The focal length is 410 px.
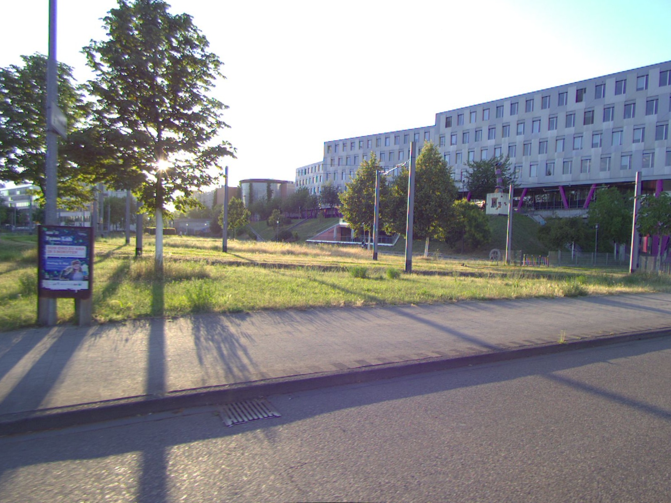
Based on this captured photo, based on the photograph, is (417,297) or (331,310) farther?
(417,297)

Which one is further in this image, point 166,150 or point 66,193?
point 66,193

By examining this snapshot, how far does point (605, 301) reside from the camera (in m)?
11.8

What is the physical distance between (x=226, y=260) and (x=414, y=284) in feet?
39.4

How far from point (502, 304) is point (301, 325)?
5645mm

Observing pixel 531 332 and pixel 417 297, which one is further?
pixel 417 297

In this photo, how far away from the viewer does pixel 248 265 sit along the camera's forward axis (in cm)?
1909

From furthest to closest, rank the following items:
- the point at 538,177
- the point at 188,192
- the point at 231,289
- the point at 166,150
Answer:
the point at 538,177, the point at 188,192, the point at 166,150, the point at 231,289

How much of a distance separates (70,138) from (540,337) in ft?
37.6

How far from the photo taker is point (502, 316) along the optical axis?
8.58 metres

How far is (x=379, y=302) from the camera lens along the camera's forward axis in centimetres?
935

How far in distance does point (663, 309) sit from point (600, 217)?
4122 cm

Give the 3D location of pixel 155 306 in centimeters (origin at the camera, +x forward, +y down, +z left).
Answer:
(760, 98, 330)

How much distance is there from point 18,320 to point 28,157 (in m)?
14.0

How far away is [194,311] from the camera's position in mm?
7537

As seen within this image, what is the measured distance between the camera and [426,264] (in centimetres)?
2590

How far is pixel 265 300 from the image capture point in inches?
338

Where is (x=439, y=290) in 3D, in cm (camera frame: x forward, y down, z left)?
(1110, 101, -279)

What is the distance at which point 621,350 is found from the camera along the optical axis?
265 inches

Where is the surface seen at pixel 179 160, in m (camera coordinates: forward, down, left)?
(13.42, -2.85, 5.05)

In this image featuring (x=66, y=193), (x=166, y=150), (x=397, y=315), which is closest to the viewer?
(x=397, y=315)

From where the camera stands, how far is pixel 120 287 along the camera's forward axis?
980cm

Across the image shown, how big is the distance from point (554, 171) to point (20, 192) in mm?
73462
